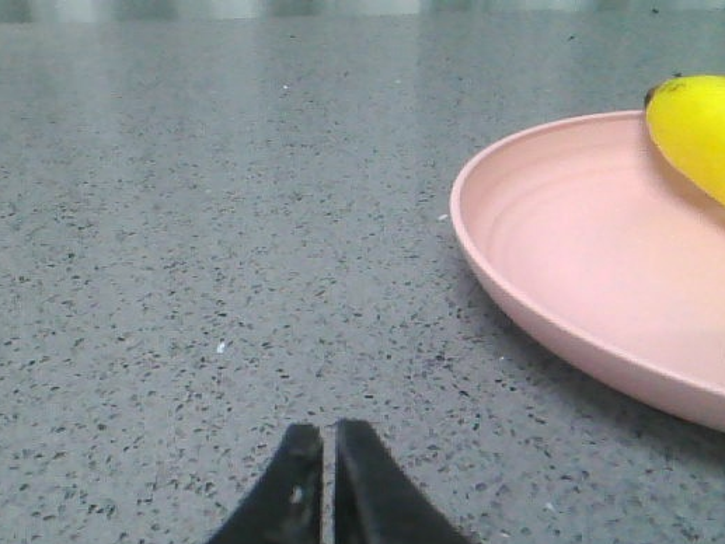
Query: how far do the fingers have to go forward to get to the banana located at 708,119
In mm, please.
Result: Still 164 mm.
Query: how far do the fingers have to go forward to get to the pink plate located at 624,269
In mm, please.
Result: Still 138 mm.
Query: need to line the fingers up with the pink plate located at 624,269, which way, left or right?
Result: From what I can see, right.
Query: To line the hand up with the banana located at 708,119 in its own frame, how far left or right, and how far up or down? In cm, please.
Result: Move the gripper 14.3 cm right and 4.7 cm up.
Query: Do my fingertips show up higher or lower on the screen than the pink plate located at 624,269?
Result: In the image, the fingertips appear lower than the pink plate located at 624,269.
